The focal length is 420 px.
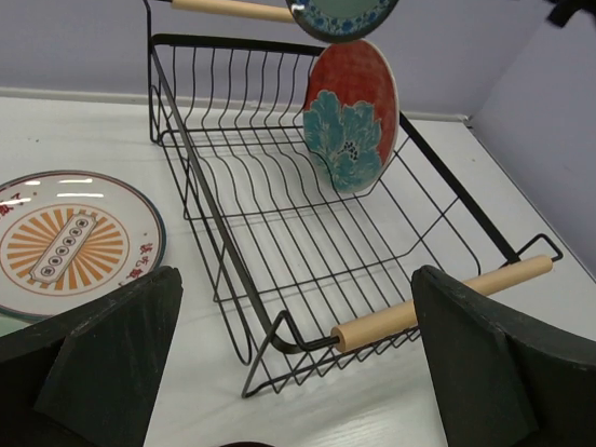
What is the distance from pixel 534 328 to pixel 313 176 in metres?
0.603

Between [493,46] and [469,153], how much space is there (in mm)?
222

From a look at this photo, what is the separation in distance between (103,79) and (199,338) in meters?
0.433

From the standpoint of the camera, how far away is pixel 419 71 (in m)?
0.838

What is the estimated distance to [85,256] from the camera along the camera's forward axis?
46.1 centimetres

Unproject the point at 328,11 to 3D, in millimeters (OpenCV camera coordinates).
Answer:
(31, -213, 424)

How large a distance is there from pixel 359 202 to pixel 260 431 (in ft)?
1.237

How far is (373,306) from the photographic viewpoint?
543 mm

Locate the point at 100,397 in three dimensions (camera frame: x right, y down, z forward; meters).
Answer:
(-0.045, 0.040, 0.096)

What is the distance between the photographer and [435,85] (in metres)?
0.883

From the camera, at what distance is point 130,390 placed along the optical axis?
0.111m

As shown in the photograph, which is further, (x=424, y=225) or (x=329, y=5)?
(x=424, y=225)

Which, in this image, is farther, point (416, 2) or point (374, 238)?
point (416, 2)

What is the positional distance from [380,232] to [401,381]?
229mm

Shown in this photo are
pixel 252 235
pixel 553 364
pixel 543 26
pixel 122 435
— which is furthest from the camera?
pixel 543 26

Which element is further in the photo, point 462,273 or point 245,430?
point 462,273

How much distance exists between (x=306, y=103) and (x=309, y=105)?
0.011m

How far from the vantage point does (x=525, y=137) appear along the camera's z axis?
2.944 feet

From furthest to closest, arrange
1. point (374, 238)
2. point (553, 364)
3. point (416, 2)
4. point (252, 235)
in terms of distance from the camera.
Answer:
point (416, 2) > point (374, 238) > point (252, 235) > point (553, 364)

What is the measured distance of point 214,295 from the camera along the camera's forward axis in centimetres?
48.5

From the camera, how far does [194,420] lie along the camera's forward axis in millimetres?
394

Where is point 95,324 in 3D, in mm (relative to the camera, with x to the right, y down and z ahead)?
(-45, 22, 95)

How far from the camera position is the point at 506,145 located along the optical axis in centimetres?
94.0
